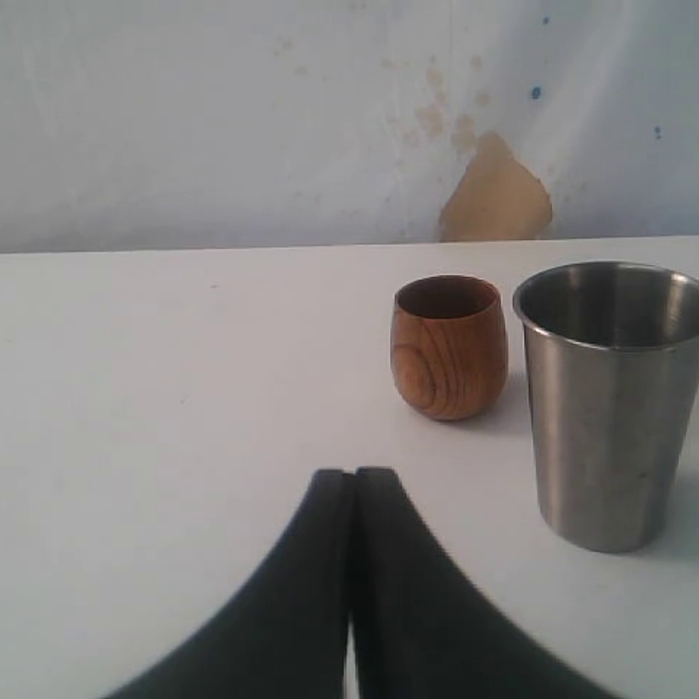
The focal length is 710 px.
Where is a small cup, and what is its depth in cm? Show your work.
Position in the image: (449, 356)
Edge pixels: (449, 275), (449, 420)
Apparent size = 420 − 275 = 145 px
Real size ≈ 8.7 cm
Distance from the camera = focal length × real size / apparent size = 710 × 8.7 / 145 = 42.6 cm
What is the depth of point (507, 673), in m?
0.06
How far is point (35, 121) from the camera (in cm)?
74.4
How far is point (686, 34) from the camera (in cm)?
63.3
